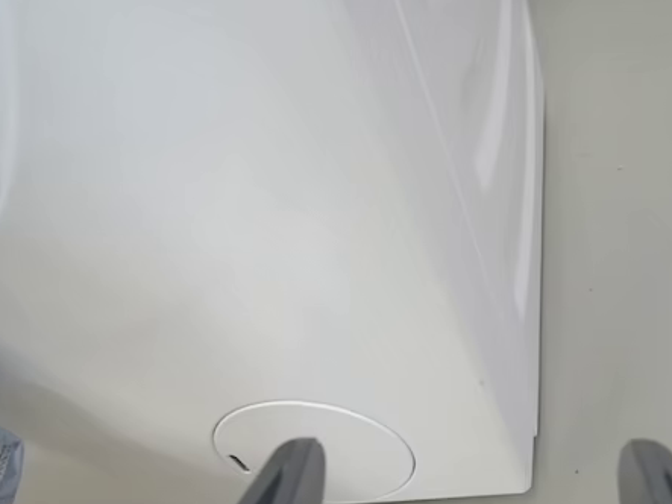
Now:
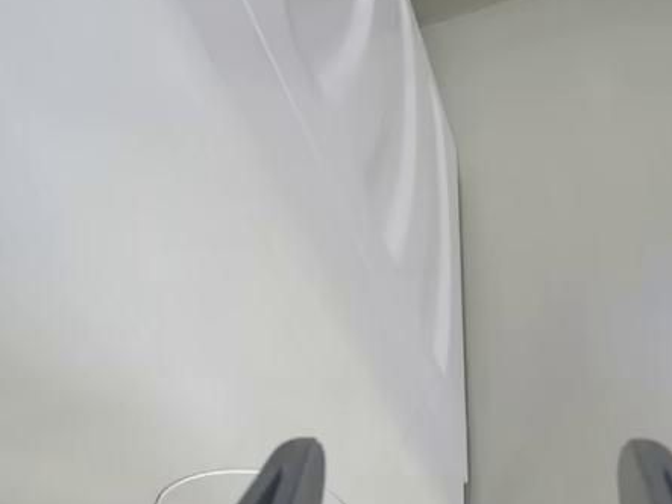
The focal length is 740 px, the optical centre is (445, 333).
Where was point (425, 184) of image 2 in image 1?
[513, 116]
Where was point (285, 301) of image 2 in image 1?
[372, 223]
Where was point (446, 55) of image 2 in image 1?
out of view
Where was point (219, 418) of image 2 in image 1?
[287, 348]
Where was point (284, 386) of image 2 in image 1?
[360, 319]
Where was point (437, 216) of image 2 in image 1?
[522, 152]
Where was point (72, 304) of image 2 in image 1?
[140, 211]
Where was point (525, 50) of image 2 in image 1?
out of view
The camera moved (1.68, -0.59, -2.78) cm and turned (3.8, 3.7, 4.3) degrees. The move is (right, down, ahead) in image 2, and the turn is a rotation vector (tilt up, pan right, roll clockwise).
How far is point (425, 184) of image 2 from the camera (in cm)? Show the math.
Match in image 1: (513, 116)
Lens distortion: small
Corrected for the turn = (513, 116) rotated by (-3.8, -3.7, -4.3) degrees = (450, 166)
Parallax in x = 450 - 425 = 25 px
Pixels from centre = 450 - 445 = 5 px
Depth = (focal length · move right - pixels from centre · move ahead) / parallax = (740 · 1.68 - 5 · (-2.78)) / 25 = (1243.2 - (-13.9)) / 25 = 1257.1 / 25 = 50.3 cm
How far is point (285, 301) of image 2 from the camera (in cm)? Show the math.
Match in image 1: (372, 223)
Lens distortion: small
Corrected for the turn = (372, 223) rotated by (-3.8, -3.7, -4.3) degrees = (318, 280)
Parallax in x = 318 - 285 = 33 px
Pixels from centre = 318 - 445 = -127 px
Depth = (focal length · move right - pixels from centre · move ahead) / parallax = (740 · 1.68 - (-127) · (-2.78)) / 33 = (1243.2 - 353.06) / 33 = 890.14 / 33 = 27.0 cm
